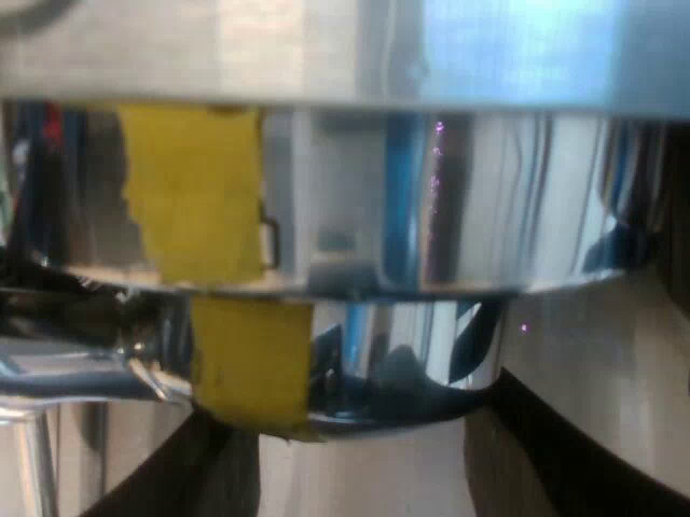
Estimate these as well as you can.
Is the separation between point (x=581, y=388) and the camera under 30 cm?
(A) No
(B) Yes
B
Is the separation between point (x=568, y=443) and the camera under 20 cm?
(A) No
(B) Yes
B
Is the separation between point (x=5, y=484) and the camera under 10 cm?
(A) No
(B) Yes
A
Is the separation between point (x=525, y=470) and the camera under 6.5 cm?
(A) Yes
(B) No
B
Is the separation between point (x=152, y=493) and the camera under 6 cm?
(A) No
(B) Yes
A
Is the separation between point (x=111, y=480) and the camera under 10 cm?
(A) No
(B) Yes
A
